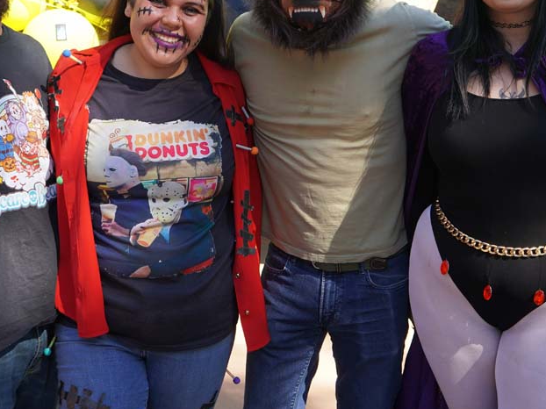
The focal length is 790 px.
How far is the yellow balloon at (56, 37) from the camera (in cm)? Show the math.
Edge pixels: (23, 30), (99, 43)
True span ~ 39.8 cm
Apparent span = sqrt((99 - 23)**2 + (43 - 30)**2) = 77 px
Distance from the camera = focal length * true span / apparent span = 790 * 39.8 / 77 = 408.3 cm
